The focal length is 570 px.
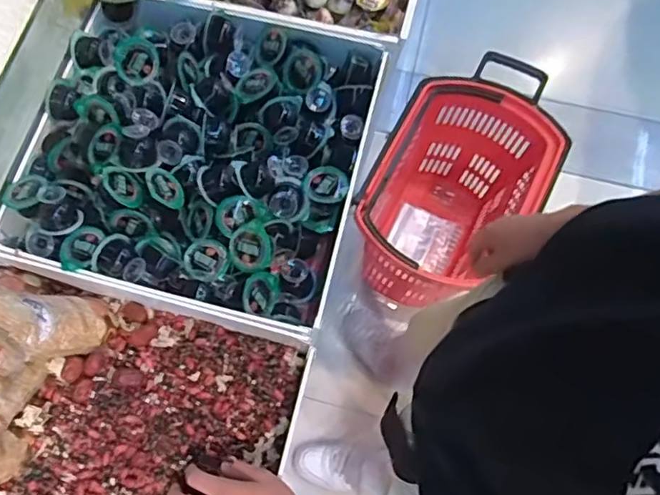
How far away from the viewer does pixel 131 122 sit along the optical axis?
70.5 cm

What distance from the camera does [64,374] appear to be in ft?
1.942

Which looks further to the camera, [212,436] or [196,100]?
[196,100]

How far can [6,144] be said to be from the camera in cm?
63.8

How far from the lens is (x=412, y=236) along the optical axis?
1563mm

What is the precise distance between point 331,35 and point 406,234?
0.821 m

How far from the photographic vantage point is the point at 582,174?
5.831 feet

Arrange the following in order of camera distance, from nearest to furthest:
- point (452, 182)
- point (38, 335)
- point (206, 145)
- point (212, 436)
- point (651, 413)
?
point (651, 413) < point (38, 335) < point (212, 436) < point (206, 145) < point (452, 182)

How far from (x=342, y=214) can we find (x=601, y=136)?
1.346 m

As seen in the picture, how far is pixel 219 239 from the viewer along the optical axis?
28.28 inches

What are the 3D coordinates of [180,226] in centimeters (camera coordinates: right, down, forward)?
(-19.3, -2.7, 71.8)

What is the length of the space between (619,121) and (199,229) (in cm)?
151.3

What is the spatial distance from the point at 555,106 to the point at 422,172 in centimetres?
47.7

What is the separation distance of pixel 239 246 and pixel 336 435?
0.846 meters

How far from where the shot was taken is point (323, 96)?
0.772 meters

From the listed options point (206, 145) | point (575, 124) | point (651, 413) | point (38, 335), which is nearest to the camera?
point (651, 413)

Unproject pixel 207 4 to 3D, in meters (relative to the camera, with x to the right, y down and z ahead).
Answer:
(-0.174, -0.340, 0.805)

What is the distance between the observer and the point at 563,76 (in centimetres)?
222.9

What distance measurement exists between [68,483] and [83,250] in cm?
26.1

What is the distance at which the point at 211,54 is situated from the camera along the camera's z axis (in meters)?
0.758

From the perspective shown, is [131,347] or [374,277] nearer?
[131,347]

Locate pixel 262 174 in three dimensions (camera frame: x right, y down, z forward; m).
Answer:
(-0.085, -0.089, 0.704)

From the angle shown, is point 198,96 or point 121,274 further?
point 198,96
